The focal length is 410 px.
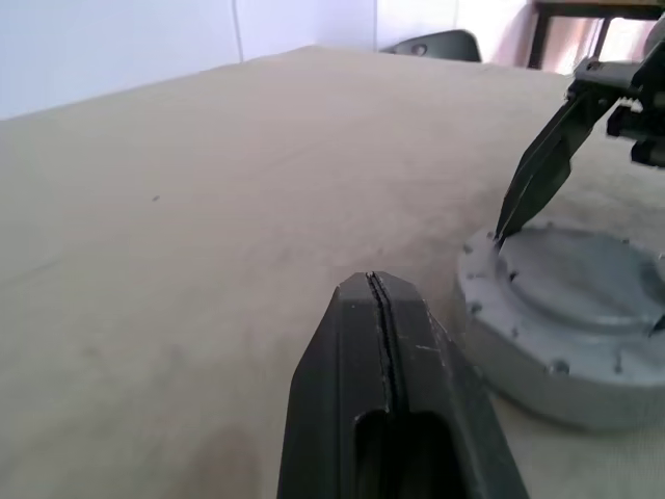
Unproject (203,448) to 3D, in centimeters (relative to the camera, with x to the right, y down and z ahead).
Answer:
(-4.6, 7.1, 14.7)

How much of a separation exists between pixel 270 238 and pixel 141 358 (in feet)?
0.340

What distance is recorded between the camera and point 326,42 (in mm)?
822

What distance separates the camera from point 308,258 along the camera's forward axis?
236 mm

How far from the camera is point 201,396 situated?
0.542 feet

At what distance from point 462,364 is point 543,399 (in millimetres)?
96

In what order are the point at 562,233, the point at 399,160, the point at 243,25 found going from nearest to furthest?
the point at 562,233 → the point at 399,160 → the point at 243,25

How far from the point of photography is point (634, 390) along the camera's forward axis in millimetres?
125

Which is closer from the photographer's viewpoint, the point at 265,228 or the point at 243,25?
the point at 265,228

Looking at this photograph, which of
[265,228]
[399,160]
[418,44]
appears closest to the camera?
[265,228]

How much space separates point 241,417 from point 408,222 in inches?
6.27

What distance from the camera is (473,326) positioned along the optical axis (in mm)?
153

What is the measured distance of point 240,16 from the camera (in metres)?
0.675

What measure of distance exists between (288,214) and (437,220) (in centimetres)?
9.9

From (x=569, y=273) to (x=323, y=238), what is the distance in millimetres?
138

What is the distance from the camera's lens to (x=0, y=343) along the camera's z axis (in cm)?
19.2

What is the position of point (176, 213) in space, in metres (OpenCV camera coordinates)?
(-0.108, -0.028, 0.284)

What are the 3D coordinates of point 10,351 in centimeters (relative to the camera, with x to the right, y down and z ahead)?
(-14.9, 4.6, 18.8)

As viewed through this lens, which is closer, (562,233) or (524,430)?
(524,430)

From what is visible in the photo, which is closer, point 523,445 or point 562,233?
point 523,445

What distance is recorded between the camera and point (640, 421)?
0.450 feet

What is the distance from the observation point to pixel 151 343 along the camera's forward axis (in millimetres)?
189

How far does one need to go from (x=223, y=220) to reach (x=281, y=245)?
0.052 meters
